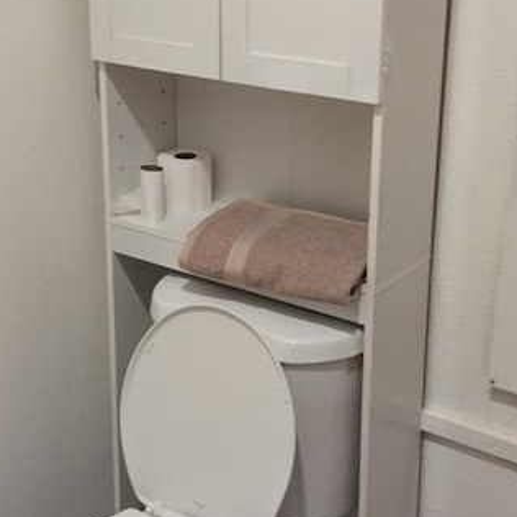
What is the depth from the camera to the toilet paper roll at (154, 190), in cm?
177.3
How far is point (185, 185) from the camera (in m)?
1.801
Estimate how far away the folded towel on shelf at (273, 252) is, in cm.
157.8
